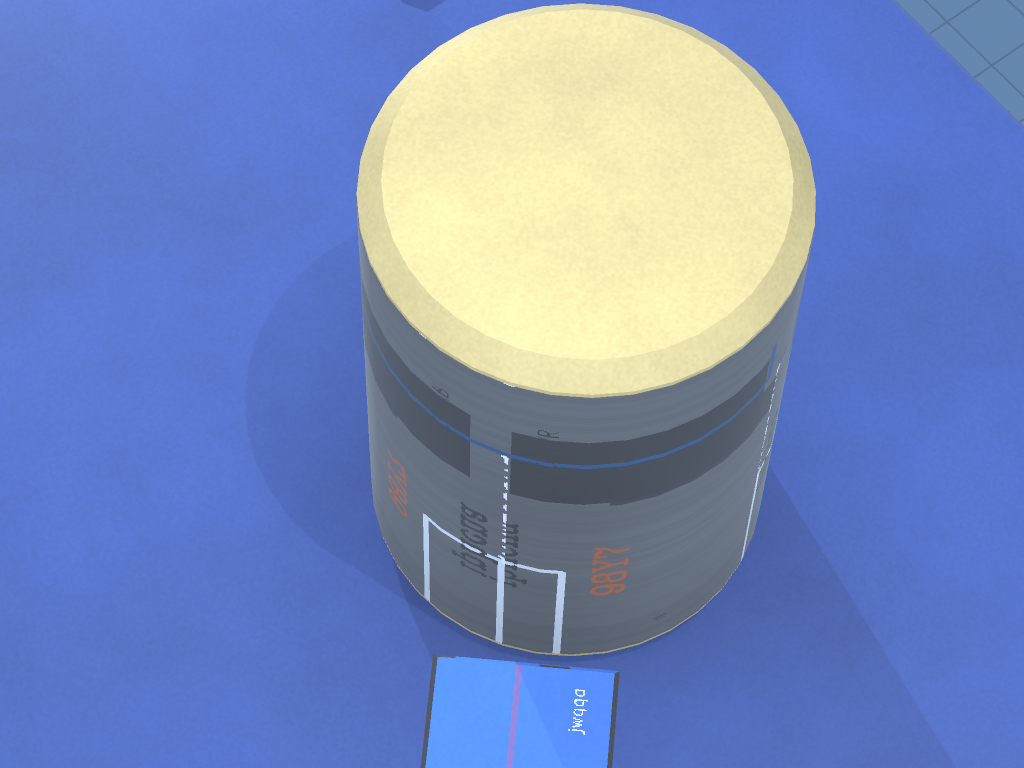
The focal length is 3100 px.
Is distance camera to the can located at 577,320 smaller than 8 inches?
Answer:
no
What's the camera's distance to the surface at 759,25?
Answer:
25.4 inches
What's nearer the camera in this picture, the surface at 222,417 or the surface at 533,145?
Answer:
the surface at 533,145
